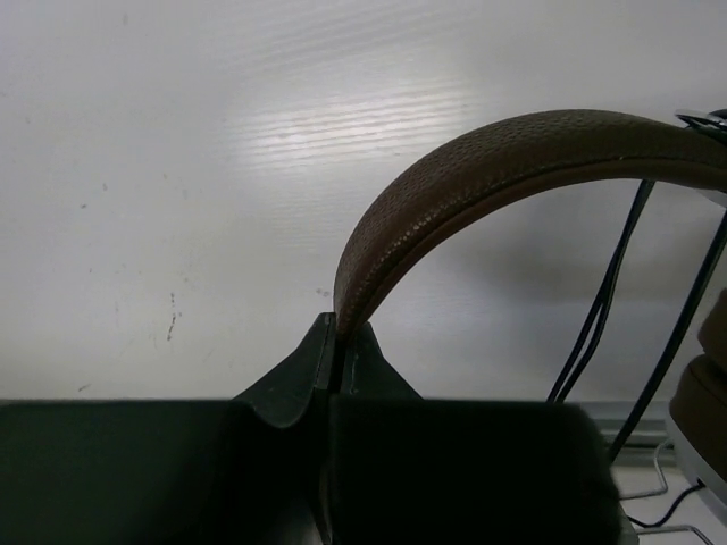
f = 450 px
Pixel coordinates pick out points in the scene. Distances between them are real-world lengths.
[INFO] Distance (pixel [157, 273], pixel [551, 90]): 28.2 cm
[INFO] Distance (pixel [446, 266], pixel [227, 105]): 16.8 cm
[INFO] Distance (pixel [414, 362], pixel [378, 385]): 21.5 cm
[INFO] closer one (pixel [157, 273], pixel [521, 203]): pixel [521, 203]
